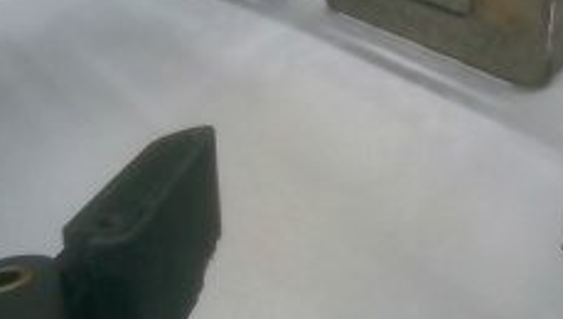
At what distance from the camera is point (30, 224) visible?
0.27 meters

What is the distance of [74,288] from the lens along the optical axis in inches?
2.72

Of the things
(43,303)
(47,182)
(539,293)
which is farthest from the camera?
(47,182)

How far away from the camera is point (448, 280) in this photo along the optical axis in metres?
0.19

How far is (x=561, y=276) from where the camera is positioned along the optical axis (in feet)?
0.58

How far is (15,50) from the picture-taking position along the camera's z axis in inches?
15.56

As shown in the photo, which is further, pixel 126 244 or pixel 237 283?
pixel 237 283

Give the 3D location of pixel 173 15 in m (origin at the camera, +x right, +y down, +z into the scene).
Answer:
(-0.073, -0.099, 0.372)

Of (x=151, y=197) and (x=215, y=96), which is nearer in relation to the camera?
(x=151, y=197)

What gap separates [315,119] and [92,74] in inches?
6.34

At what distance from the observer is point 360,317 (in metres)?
0.19

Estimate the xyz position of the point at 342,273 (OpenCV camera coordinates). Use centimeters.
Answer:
(2.4, 4.3, 20.5)

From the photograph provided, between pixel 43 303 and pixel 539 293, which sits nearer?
pixel 43 303

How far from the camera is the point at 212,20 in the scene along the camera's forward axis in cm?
35.4

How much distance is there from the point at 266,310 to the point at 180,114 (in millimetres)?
132

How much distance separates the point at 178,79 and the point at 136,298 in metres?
0.26

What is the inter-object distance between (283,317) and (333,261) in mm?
28

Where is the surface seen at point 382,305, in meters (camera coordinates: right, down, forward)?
(0.037, 0.052, 0.192)

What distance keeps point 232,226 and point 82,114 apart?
13.8cm

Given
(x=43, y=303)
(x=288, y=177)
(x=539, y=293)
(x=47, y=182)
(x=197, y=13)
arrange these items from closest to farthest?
(x=43, y=303), (x=539, y=293), (x=288, y=177), (x=47, y=182), (x=197, y=13)

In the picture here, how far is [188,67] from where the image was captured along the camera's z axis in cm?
32.5

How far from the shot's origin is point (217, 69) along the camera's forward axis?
1.034ft

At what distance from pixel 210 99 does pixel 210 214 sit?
0.21m
